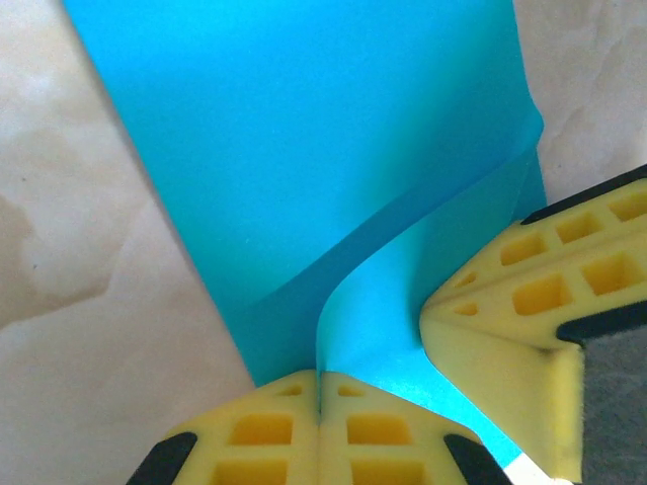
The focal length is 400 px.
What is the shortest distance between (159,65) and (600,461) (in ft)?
0.342

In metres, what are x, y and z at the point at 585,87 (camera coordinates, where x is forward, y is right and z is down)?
(0.118, 0.077, -0.046)

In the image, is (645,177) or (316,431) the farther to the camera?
(645,177)

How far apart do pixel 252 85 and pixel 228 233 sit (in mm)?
29

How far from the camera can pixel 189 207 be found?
75mm

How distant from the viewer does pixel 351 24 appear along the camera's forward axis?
0.271 feet

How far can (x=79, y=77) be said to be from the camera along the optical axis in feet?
0.213

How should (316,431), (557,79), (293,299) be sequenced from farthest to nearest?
(557,79), (293,299), (316,431)

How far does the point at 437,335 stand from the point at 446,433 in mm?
30

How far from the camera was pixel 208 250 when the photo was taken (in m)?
0.078

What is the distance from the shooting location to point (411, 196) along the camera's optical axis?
0.095m

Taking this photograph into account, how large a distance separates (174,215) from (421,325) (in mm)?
63

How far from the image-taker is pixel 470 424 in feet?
0.381

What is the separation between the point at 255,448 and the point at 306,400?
0.67 inches

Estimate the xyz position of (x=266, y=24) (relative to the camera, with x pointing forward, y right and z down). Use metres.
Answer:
(0.076, -0.011, -0.042)

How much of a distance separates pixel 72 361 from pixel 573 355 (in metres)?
0.086

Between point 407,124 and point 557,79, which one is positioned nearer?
point 407,124

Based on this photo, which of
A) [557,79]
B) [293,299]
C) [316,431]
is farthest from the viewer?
[557,79]

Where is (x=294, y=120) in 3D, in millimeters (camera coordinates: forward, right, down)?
(81, -6, -25)

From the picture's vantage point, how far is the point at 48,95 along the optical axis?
0.209 feet

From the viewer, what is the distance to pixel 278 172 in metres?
0.081

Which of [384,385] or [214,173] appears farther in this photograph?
[384,385]

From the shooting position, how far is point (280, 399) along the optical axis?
0.076 m
